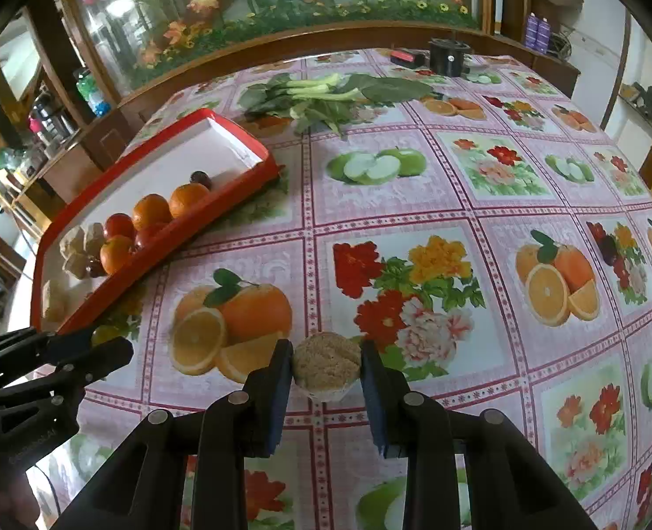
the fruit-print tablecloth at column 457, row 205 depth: 18.4 centimetres
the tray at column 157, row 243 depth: 16.6 centimetres
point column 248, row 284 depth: 17.4 centimetres
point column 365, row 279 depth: 16.4 centimetres
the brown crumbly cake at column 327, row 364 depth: 10.2 centimetres
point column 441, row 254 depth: 16.5 centimetres
